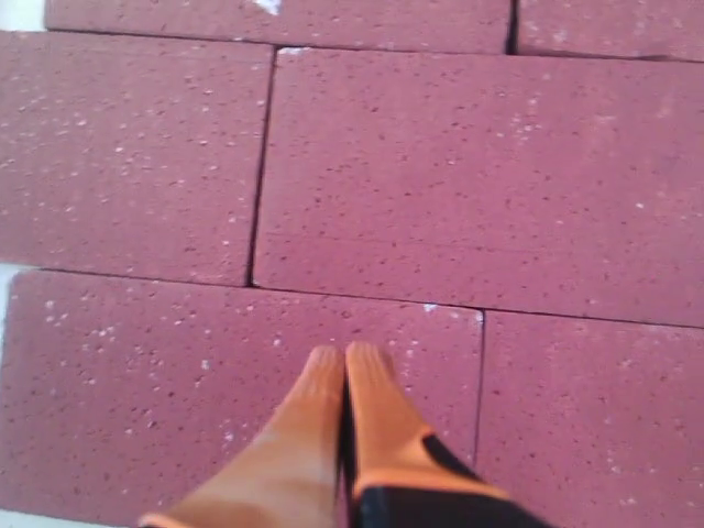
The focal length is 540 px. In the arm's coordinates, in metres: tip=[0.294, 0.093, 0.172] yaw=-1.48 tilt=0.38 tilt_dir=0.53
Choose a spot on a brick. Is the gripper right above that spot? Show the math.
Brick: pixel (441, 178)
Spot straight below the gripper: (390, 306)
Error right in the picture ≈ 0.023 m
Error up in the picture ≈ 0.060 m
Picture right, in the arm's axes = (cos(yaw), sin(yaw)) = (cos(-1.48), sin(-1.48)) = (0.091, -0.996)
Picture up, in the arm's axes = (-sin(yaw), cos(yaw)) = (0.996, 0.091)
Move = error right * picture right + error up * picture up = 0.023 * (0.091, -0.996) + 0.060 * (0.996, 0.091) = (0.062, -0.017) m
New position = tip + move = (0.294, 0.093) + (0.062, -0.017) = (0.356, 0.076) m
Distance to move = sqrt(0.062^2 + (-0.017)^2) = 0.064 m
Lined up (within 0.02 m)? 0.064 >= 0.02, so no
